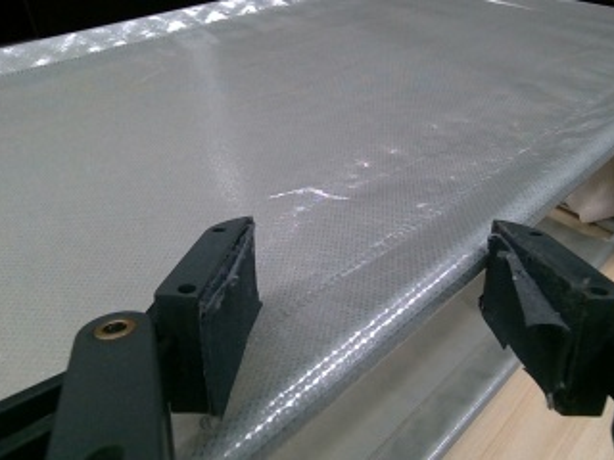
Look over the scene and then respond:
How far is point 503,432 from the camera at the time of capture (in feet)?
0.814

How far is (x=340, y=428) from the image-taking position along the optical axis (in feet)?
0.849

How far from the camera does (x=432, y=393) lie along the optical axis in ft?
0.883

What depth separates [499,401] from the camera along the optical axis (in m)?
0.262

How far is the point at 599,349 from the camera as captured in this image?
0.217ft

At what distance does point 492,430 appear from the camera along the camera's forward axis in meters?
0.249

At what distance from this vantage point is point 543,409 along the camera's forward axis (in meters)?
0.256

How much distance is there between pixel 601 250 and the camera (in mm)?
349

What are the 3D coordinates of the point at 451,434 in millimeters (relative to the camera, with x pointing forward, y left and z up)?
(250, -90, -126)

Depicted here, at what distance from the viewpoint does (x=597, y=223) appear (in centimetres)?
36.9
